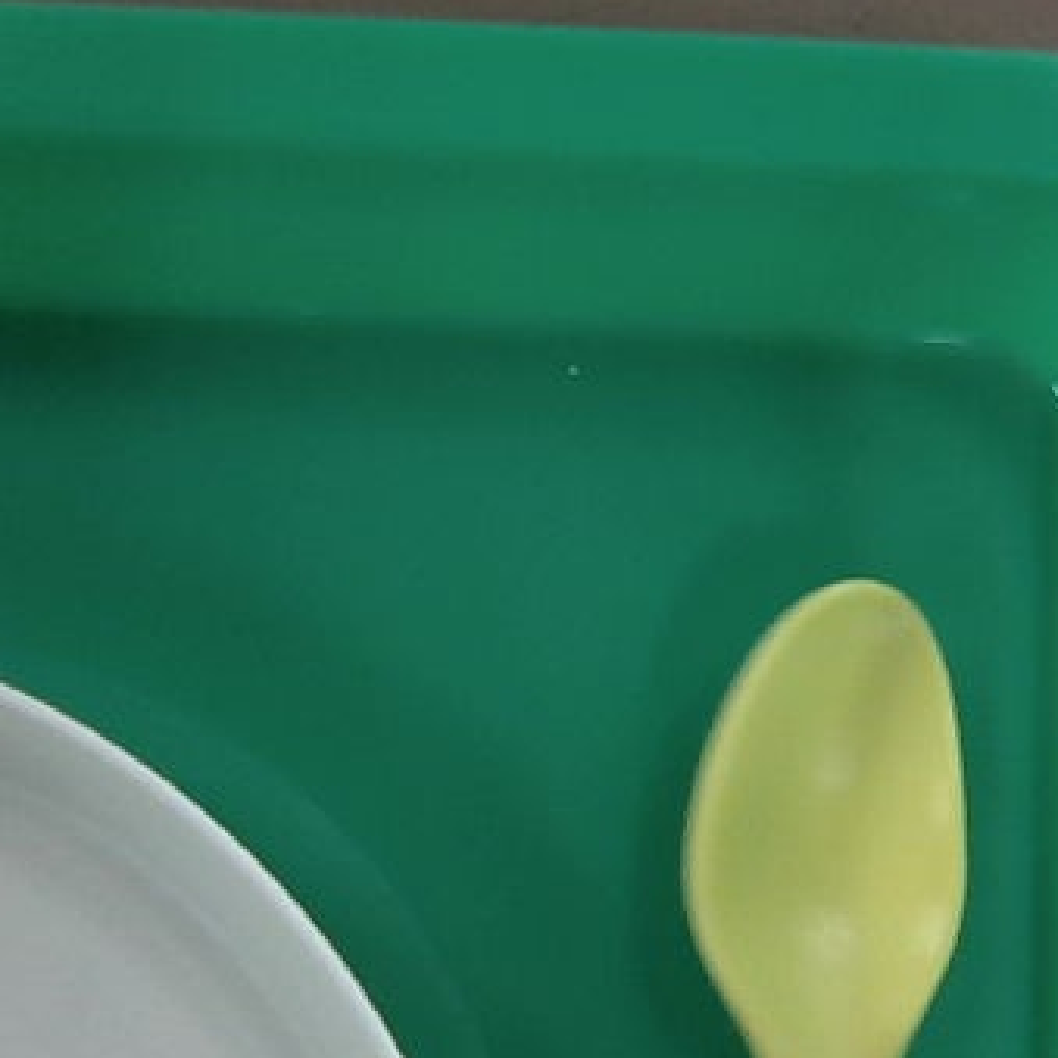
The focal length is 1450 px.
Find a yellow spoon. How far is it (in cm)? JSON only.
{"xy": [825, 844], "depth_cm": 15.9}
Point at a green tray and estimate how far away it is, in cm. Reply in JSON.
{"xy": [369, 407], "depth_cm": 17.8}
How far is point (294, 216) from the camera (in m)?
0.160
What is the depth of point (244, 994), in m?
0.162
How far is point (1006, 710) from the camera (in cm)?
17.4
